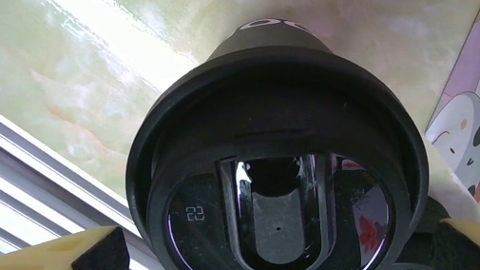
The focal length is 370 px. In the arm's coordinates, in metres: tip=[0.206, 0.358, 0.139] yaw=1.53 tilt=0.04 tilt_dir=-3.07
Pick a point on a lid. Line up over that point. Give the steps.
Lid: pixel (275, 189)
Spot straight below the gripper: (279, 231)
Error right in the image ≈ -0.001 m
Error up in the image ≈ 0.014 m
Image right, in the arm's axes = (cos(yaw), sin(yaw)) = (cos(1.53), sin(1.53)) = (0.041, 0.999)
Image up, in the arm's axes = (-sin(yaw), cos(yaw)) = (-0.999, 0.041)
Move = error right × image right + error up × image up = -0.001 × (0.041, 0.999) + 0.014 × (-0.999, 0.041) = (-0.014, 0.000) m
New position = tip + move = (0.206, 0.358) + (-0.014, 0.000) = (0.192, 0.358) m
Distance to move = √((-0.014)² + 0.000²) = 0.014 m
Lined up already (within 0.02 m)? 0.014 < 0.02, so yes
